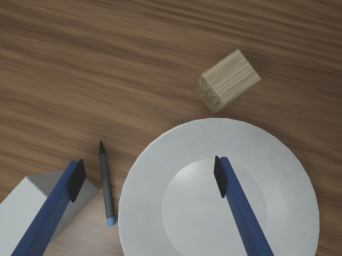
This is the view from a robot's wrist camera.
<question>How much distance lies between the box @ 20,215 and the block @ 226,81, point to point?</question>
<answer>It's about 206 millimetres.</answer>
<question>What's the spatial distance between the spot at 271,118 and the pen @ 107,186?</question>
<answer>About 208 millimetres apart.</answer>
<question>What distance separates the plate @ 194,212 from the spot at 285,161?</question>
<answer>About 114 millimetres.</answer>
